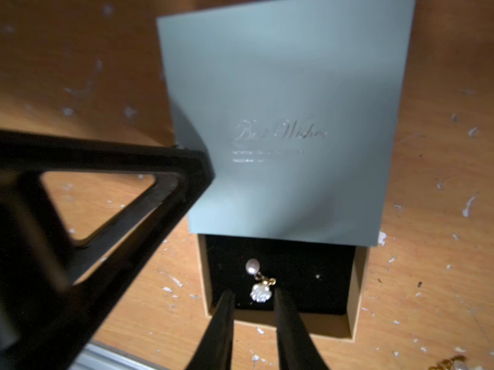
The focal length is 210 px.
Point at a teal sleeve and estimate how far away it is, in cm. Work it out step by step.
Pixel: (286, 127)
Opposite edges: (173, 123), (397, 123)
Size in the image = 397 − 173 = 224 px
Real size ≈ 8.9 cm
Distance from the camera = focal length × real size / size in the image = 210 × 8.9 / 224 = 8.3 cm
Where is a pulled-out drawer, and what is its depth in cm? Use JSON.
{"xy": [357, 288], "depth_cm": 10.9}
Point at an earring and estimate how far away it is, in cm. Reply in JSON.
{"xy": [258, 287], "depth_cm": 12.6}
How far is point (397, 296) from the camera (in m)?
0.136
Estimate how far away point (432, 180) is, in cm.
11.2
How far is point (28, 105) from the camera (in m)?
0.148
